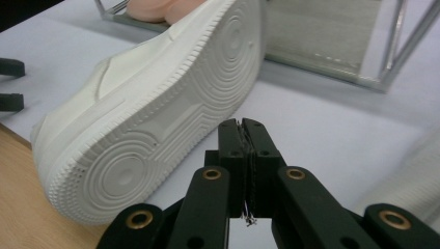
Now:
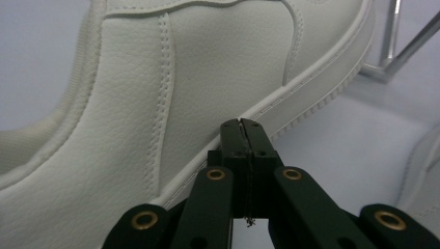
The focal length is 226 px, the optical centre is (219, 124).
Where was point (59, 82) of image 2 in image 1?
hidden
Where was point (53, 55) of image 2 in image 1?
hidden
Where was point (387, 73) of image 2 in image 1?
[384, 83]
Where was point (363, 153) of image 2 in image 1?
[360, 154]
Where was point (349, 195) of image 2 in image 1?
[344, 190]
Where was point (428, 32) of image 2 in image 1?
[409, 47]
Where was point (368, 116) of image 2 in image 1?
[366, 123]
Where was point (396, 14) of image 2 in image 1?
[398, 29]
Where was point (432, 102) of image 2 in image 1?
[431, 107]
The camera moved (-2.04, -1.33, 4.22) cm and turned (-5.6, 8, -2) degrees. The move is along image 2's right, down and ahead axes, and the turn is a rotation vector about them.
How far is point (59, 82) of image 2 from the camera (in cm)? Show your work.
Same point in image 1: hidden, so can't triangulate
Depth: about 21.6 cm
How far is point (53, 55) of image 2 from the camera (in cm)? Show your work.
Same point in image 1: hidden, so can't triangulate
Depth: about 23.4 cm
